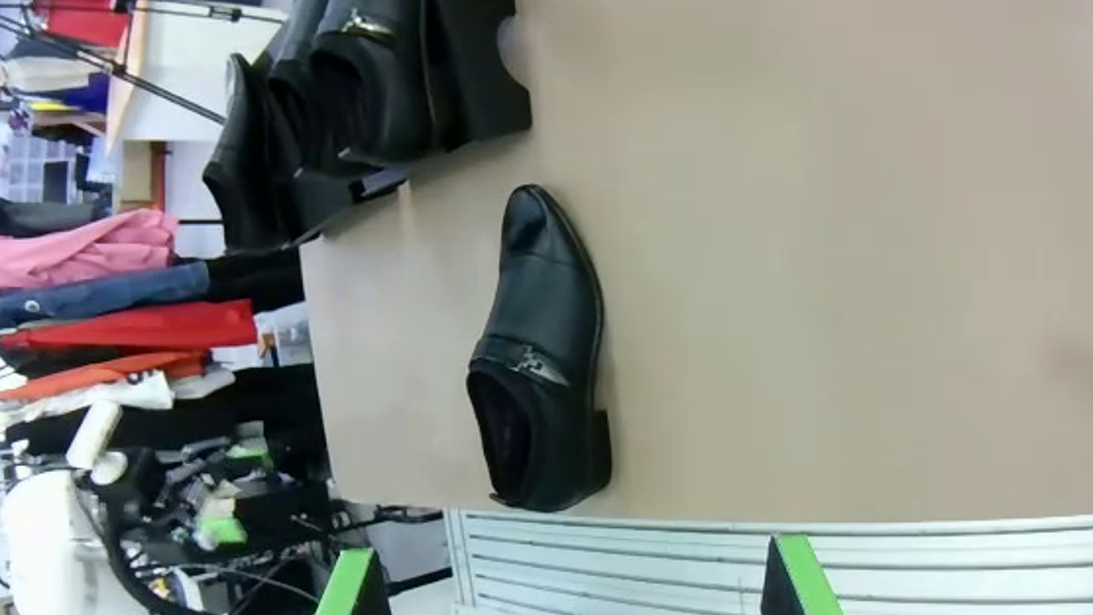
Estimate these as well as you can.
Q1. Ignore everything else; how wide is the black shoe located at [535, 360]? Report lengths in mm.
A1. Roughly 97 millimeters.

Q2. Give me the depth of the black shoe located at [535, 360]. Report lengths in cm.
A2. Roughly 55.2 centimeters.

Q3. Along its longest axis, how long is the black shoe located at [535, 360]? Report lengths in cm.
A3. Roughly 26.8 centimeters.

